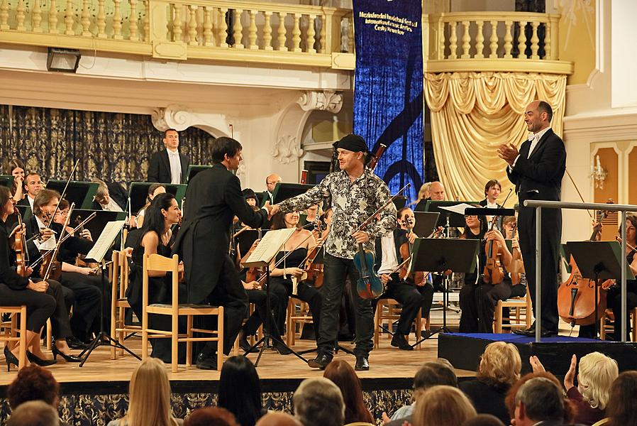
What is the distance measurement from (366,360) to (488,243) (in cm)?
242

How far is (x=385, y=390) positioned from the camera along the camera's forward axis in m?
8.29

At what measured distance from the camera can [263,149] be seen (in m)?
18.9

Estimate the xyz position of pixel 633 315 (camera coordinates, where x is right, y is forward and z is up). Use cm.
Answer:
(229, 1061, -75)

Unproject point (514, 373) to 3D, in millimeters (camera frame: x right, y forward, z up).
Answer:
(877, 6512, -719)

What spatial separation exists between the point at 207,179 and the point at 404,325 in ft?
10.3

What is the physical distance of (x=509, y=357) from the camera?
21.4 feet

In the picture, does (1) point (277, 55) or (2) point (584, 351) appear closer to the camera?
(2) point (584, 351)

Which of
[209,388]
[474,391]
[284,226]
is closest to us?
[474,391]

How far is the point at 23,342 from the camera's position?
8.41 meters

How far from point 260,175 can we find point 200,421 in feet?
47.7

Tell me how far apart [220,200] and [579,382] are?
9.48 ft

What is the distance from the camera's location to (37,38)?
15.6 metres

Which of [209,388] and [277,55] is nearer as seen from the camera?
[209,388]

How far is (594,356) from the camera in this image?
6450 millimetres

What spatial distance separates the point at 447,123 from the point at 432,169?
1.61 m

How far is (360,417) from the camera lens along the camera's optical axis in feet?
18.3

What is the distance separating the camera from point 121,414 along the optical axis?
771 cm

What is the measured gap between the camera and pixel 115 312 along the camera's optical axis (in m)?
9.67

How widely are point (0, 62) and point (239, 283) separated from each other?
7568mm

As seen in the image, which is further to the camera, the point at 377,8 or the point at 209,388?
the point at 377,8

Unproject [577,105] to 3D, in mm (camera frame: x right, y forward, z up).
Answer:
(3228, 18128, 1338)

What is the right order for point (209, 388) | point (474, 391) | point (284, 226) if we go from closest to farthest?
point (474, 391) < point (209, 388) < point (284, 226)
